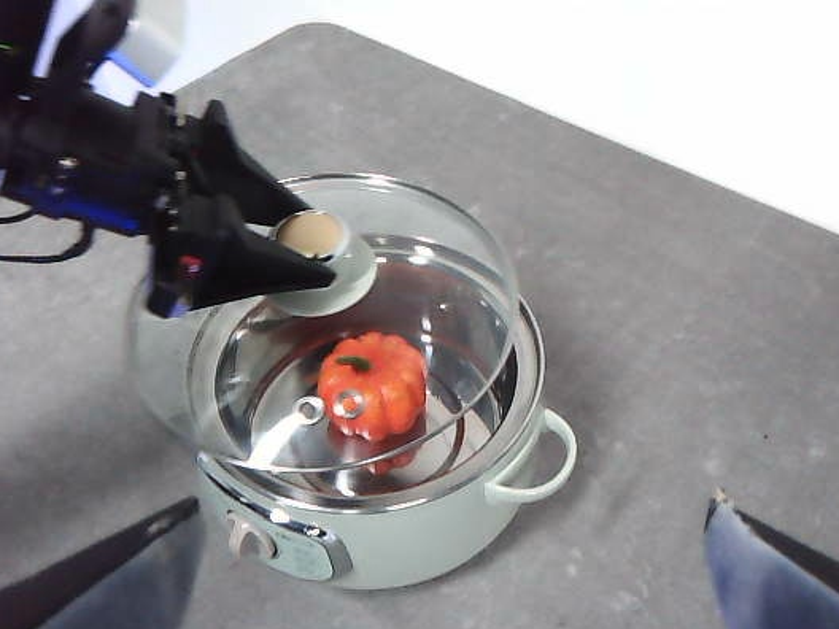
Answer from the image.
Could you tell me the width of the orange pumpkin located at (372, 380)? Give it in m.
0.075 metres.
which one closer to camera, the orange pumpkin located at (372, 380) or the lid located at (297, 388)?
The orange pumpkin.
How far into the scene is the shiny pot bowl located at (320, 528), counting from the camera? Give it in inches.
16.7 inches.
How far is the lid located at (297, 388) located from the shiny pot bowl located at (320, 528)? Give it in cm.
17.5 centimetres.
